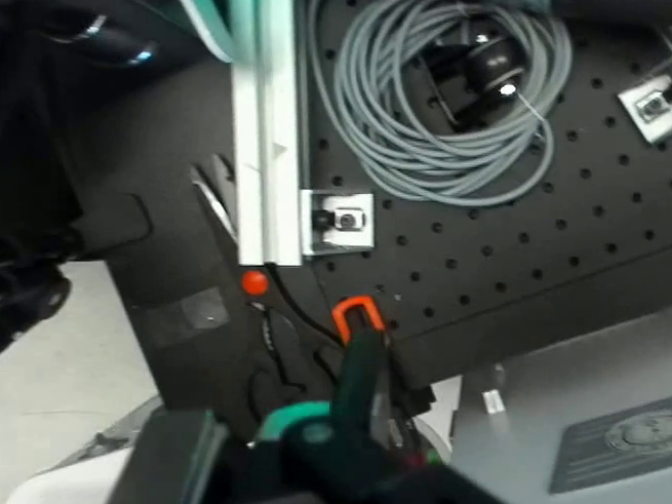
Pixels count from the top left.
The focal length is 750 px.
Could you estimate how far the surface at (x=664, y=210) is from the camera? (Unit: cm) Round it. ~46 centimetres
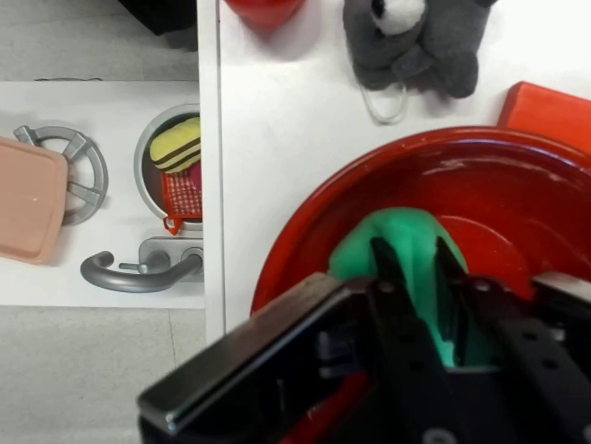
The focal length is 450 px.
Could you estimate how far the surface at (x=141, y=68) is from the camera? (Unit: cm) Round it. ~106 centimetres
